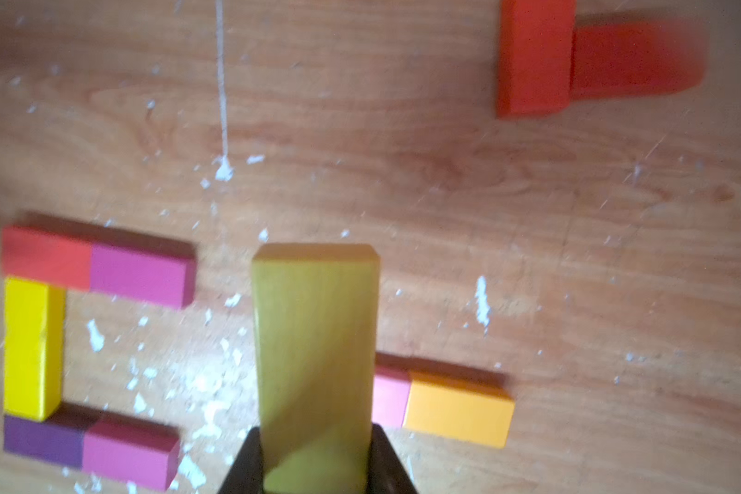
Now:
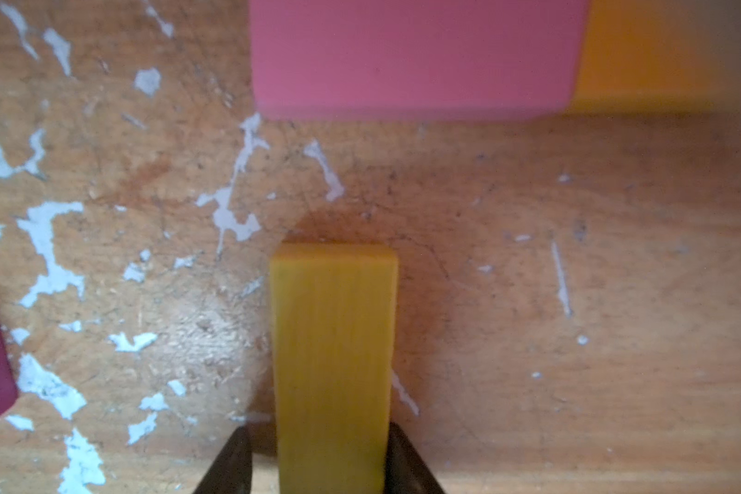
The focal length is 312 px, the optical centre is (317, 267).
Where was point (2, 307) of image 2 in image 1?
[183, 436]
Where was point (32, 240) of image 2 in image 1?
[205, 413]
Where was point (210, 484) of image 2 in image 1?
on the gripper
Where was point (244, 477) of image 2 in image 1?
on the gripper
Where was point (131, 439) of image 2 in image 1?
out of view
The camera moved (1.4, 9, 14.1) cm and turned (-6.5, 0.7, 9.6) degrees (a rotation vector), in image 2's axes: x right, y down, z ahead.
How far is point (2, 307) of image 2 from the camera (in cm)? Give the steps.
Match in image 1: (183, 436)
Lens distortion: small, but non-square pixels can throw off triangulation
Depth ≈ 9.4 cm
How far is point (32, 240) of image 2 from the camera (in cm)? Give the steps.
Match in image 1: (205, 413)
Lens distortion: small, but non-square pixels can throw off triangulation
Depth ≈ 8.8 cm
